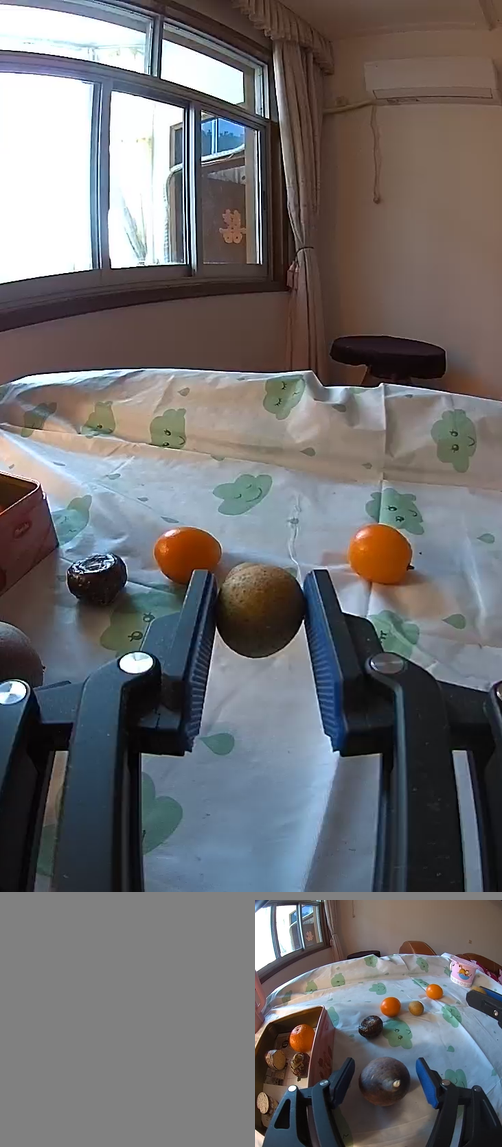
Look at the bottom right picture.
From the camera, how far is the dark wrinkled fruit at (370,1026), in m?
0.160m

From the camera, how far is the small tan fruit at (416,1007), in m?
0.191m

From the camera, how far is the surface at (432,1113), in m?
0.085m

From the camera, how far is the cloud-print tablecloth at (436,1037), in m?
0.161m

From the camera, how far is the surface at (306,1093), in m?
0.062m

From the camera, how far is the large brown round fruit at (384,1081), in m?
0.082m

